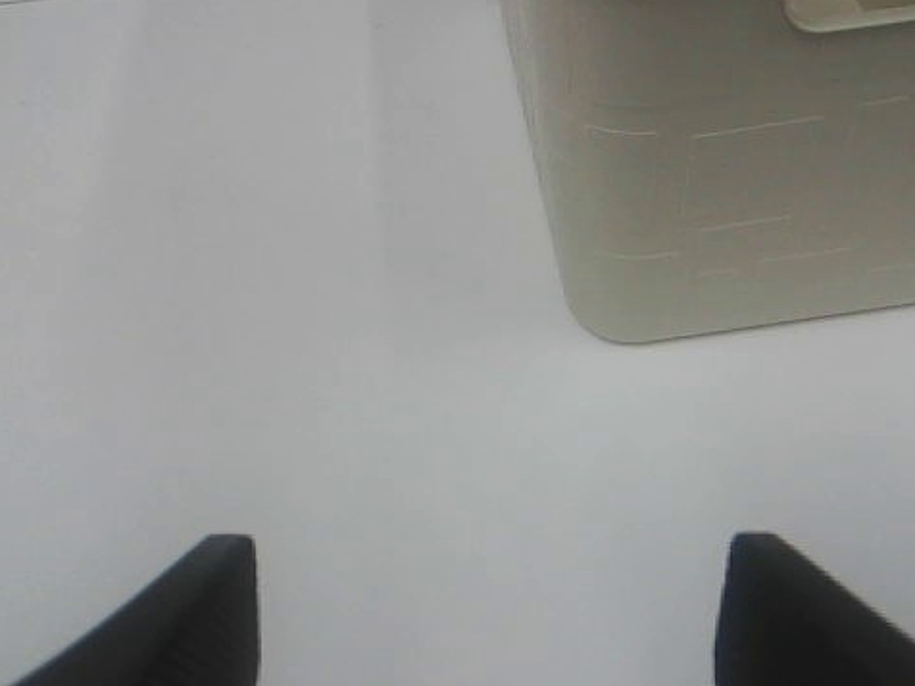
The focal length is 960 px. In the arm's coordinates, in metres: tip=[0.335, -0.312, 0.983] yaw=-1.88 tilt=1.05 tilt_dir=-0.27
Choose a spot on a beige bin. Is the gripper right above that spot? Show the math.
Beige bin: pixel (808, 125)
Going straight down, the gripper lands: below the image
Error right in the image ≈ 0.109 m
Error up in the image ≈ 0.221 m
Image right, in the arm's axes = (cos(yaw), sin(yaw)) = (cos(-1.88), sin(-1.88)) = (-0.304, -0.953)
Image up, in the arm's axes = (-sin(yaw), cos(yaw)) = (0.953, -0.304)
Move = error right × image right + error up × image up = 0.109 × (-0.304, -0.953) + 0.221 × (0.953, -0.304) = (0.177, -0.171) m
Goal = tip + move = (0.335, -0.312) + (0.177, -0.171) = (0.512, -0.483) m
Distance to move = √(0.177² + (-0.171)²) = 0.246 m
Lined up (within 0.02 m)? 0.246 ≥ 0.02, so no
